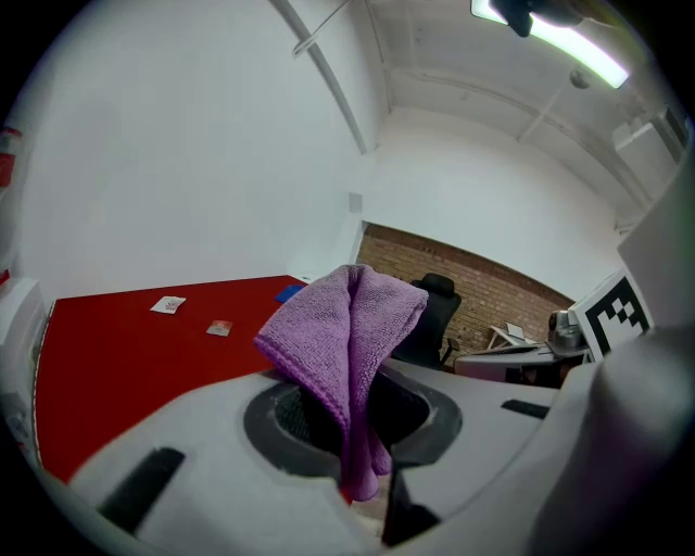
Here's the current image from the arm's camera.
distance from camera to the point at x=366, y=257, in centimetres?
roughly 203.7 cm
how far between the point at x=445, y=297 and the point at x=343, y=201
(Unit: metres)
roughly 1.414 m
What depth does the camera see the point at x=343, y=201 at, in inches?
roughly 62.3 in
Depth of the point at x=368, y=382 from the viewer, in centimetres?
roughly 7.8 cm
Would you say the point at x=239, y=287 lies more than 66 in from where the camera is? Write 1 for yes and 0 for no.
0
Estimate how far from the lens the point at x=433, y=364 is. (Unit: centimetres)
roughly 111.0 cm
